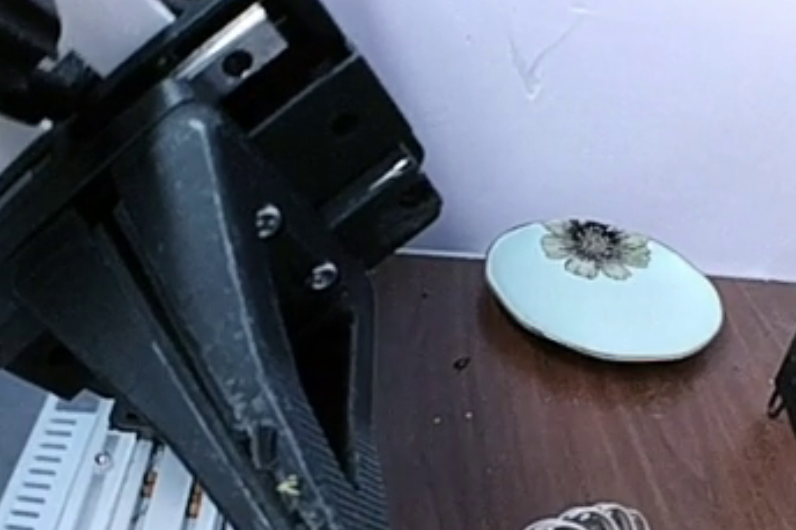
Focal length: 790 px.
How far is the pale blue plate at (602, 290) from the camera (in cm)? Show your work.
Actual span: about 19.5 cm
Opposite edges: (489, 253), (717, 329)
Apparent span = sqrt((717 - 489)^2 + (329 - 253)^2) = 240 px
Distance from the camera = focal length * actual span / apparent span = 790 * 19.5 / 240 = 64.2 cm
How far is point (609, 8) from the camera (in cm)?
62.6
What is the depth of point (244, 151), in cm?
13.4
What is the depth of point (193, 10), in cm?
14.1
